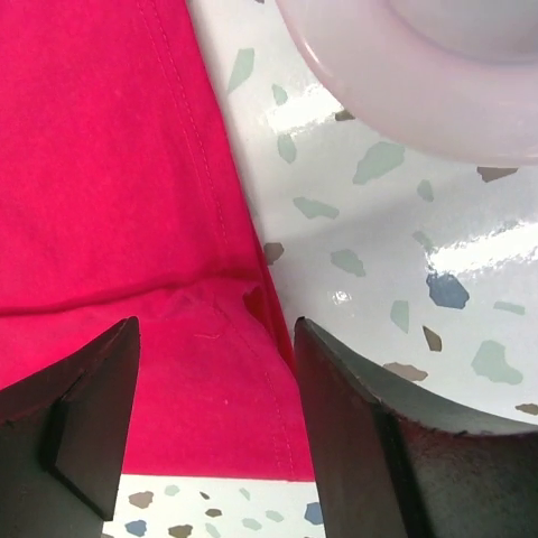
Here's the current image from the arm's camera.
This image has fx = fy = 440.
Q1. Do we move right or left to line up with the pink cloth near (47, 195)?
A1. It's left for the pink cloth near (47, 195).

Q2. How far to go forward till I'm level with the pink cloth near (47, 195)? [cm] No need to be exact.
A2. Something like 9 centimetres.

